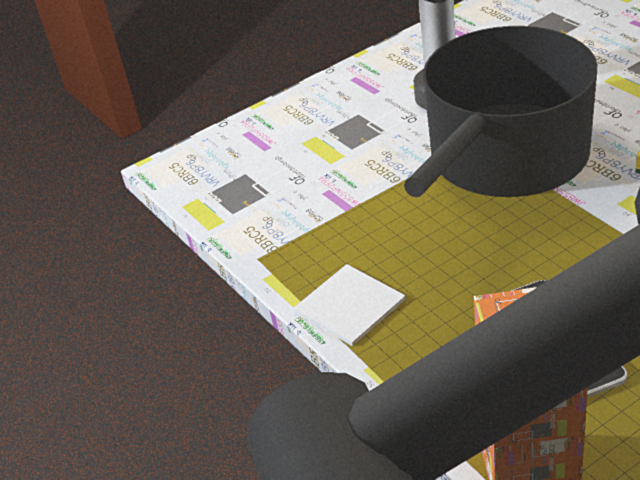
From where this photo was taken, how far away is the spot at pixel (604,163)? (in cm) Just the number. 118
Say whether the pot located at (508,87) sits closer to the lens than the spot at pixel (389,16) does. Yes.
Judging by depth only, is the spot at pixel (24,26) nearer to the viewer than the tile located at (349,304)? No.
Of the spot at pixel (586,68) and the spot at pixel (132,459), which lies nearer to the camera? spot at pixel (586,68)
